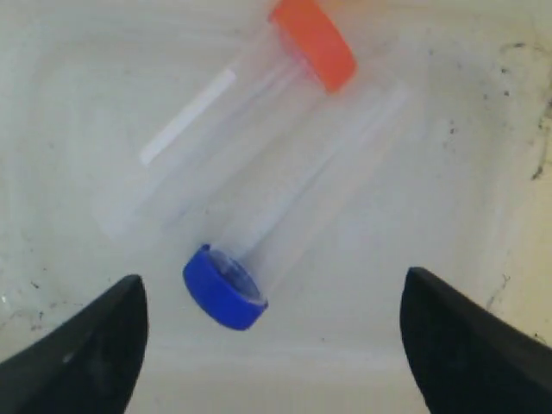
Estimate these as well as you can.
The TCP must translate sideways to align with the blue-capped tube near <285, 224>, by 0.2 inches to the right.
The orange-capped tube near <259, 95> is located 3.1 inches from the end effector's fingertips.
To be level with the blue-capped tube near <285, 224>, the gripper must still advance 2.2 inches.
